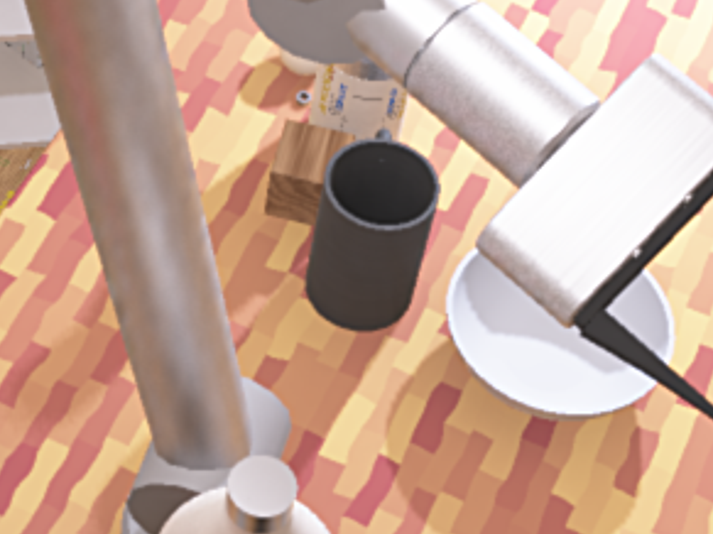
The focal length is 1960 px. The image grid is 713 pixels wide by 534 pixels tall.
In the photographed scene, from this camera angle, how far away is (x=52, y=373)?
1.23m

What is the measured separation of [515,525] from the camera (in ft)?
3.96

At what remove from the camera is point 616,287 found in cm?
90.6

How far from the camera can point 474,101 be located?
916 millimetres

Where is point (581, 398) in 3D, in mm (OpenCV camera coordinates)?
(142, 83, 1262)

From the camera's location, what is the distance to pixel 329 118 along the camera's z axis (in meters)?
1.32

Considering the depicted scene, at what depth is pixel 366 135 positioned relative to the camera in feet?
4.34

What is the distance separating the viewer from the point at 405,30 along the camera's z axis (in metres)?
0.93

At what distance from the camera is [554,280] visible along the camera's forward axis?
90.2 centimetres

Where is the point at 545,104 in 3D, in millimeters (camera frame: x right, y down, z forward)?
(86, -75, 908)
